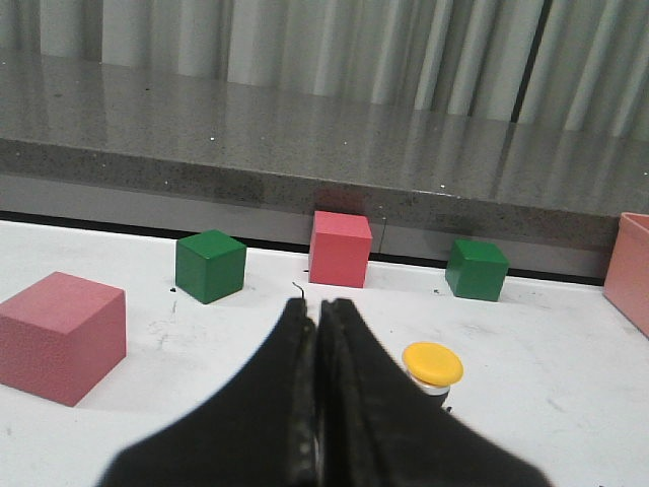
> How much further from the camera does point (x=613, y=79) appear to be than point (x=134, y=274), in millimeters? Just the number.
677
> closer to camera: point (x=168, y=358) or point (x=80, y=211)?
point (x=168, y=358)
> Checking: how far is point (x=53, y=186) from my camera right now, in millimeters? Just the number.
560
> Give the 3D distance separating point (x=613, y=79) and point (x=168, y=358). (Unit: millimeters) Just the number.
1198
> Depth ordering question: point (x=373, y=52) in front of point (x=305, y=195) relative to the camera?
No
